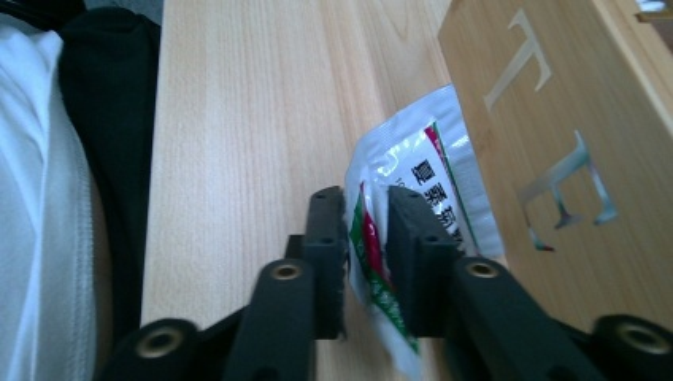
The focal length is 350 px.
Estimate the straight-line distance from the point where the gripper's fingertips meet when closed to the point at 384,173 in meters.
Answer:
0.02

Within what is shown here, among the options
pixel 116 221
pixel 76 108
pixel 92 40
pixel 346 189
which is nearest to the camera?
pixel 346 189

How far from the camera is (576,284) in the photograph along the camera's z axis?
0.10 metres

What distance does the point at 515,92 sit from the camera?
127 mm

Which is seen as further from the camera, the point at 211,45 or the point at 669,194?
the point at 211,45

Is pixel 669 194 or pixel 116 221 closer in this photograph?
pixel 669 194

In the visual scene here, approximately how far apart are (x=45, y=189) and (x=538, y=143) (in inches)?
7.19

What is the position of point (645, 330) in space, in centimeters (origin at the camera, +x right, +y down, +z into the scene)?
(4.9, 2.2, 5.5)

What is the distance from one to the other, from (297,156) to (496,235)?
87 millimetres

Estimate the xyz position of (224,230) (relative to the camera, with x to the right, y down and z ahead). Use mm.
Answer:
(-43, 16, 134)

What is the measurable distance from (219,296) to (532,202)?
0.12 metres

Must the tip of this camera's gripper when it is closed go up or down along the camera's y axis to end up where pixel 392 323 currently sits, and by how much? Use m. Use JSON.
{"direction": "down", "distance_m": 0.030}

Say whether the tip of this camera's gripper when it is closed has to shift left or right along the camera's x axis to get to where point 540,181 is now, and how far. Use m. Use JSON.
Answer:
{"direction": "right", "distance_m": 0.061}

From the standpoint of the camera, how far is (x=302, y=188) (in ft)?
0.47

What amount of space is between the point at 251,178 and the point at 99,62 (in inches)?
6.10

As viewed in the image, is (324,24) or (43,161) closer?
(43,161)

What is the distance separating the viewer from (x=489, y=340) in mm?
53

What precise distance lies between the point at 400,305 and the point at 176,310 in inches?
3.25

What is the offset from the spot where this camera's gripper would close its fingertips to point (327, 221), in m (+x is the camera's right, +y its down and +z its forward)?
(-0.011, 0.001, -0.028)

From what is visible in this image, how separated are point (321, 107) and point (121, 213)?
11.1 cm

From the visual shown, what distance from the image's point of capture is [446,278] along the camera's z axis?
72 millimetres

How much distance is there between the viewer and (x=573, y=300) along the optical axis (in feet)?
0.35

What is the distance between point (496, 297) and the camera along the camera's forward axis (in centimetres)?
6.0

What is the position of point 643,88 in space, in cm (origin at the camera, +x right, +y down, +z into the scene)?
(7.3, -2.4, 8.1)

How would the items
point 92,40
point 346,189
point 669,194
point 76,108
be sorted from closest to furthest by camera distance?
point 669,194
point 346,189
point 76,108
point 92,40

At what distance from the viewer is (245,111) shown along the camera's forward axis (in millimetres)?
158

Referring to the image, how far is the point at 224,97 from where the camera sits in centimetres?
16.0
